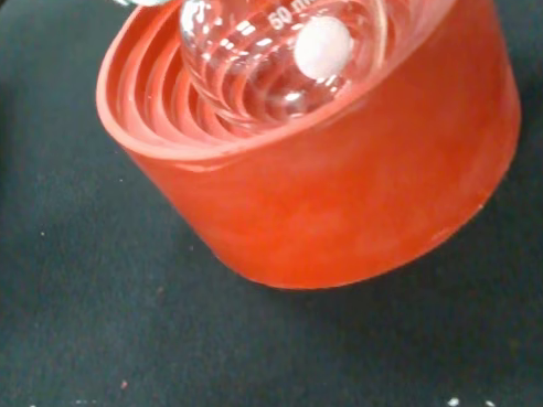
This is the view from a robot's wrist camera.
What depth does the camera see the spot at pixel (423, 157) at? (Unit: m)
Roughly 0.139 m

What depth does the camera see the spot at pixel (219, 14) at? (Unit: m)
Roughly 0.152 m

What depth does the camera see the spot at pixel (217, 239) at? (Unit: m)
Roughly 0.162 m

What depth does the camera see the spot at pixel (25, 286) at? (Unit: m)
Roughly 0.214 m

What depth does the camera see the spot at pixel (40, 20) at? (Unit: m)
Roughly 0.347 m

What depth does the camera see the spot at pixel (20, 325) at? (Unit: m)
Roughly 0.202 m

